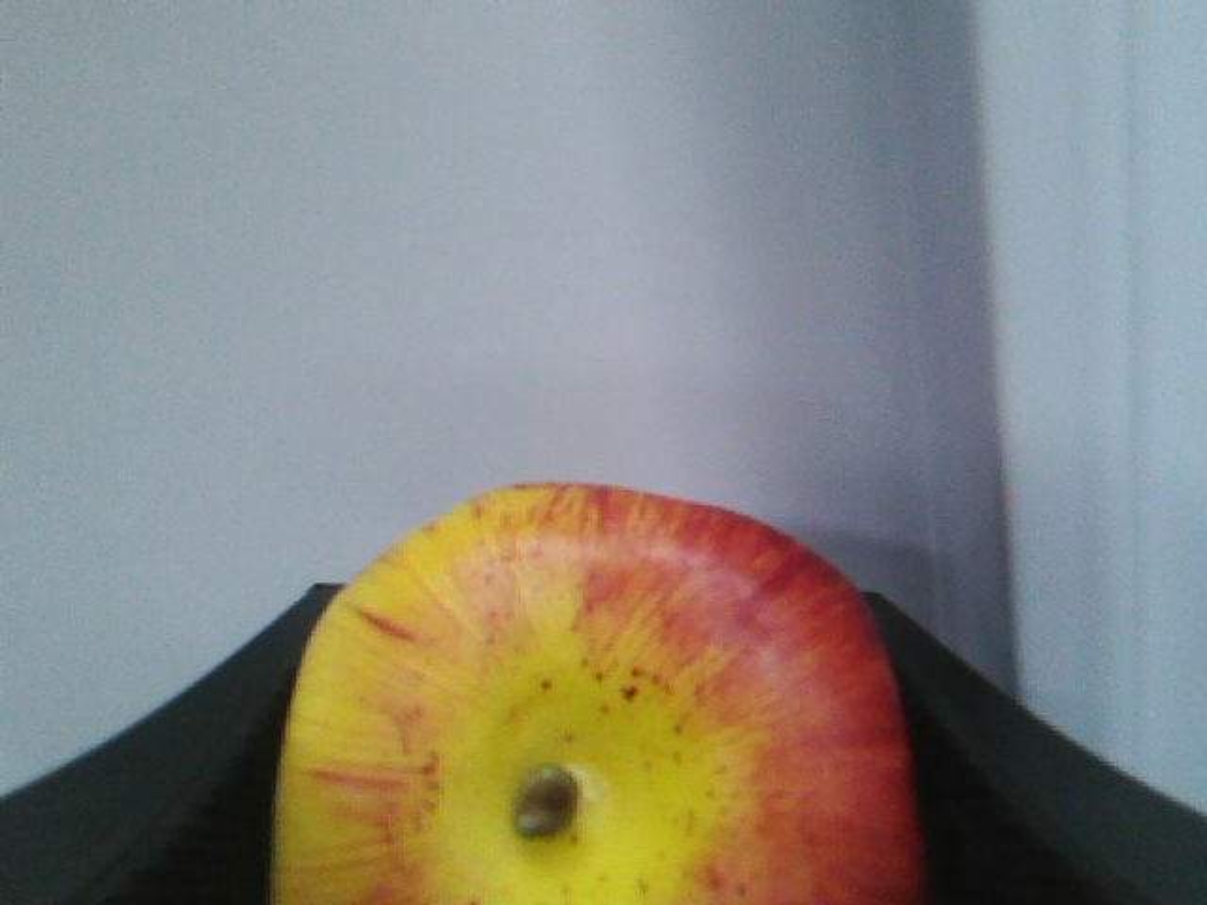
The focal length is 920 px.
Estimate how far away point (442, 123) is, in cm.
13.2
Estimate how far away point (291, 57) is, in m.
0.135
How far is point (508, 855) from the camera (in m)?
0.082
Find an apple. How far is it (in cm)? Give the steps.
Location: (589, 696)
Opposite edges: (295, 694), (896, 694)
Size in the image = 896 − 295 = 601 px
Actual size ≈ 5.3 cm
Depth = focal length × actual size ÷ size in the image = 920 × 5.3 ÷ 601 = 8.1 cm
